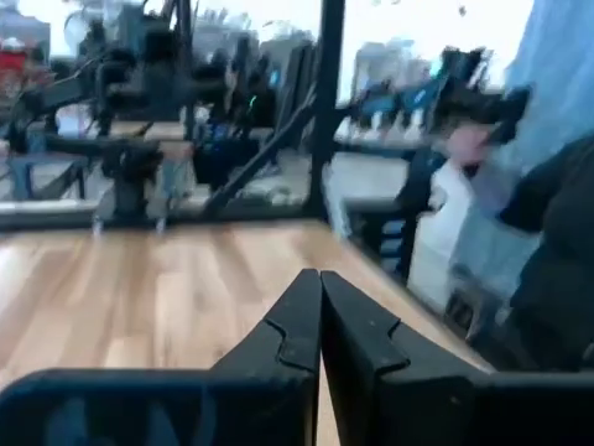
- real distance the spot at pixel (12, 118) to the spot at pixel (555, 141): 2346 millimeters.
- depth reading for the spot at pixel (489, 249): 2819 millimeters.
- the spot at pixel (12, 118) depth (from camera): 734 millimeters.
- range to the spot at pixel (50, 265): 568 millimeters.
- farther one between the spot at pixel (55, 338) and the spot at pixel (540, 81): The spot at pixel (540, 81).
